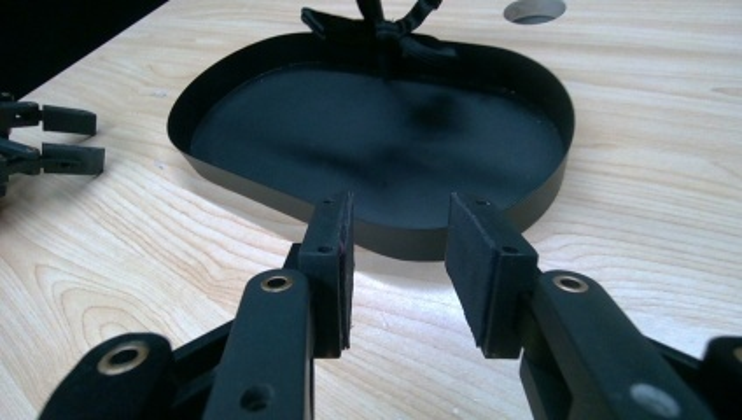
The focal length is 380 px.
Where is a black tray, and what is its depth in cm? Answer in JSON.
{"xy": [298, 128], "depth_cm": 29.0}
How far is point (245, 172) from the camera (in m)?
0.273
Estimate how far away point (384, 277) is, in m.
0.197
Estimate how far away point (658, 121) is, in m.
0.217
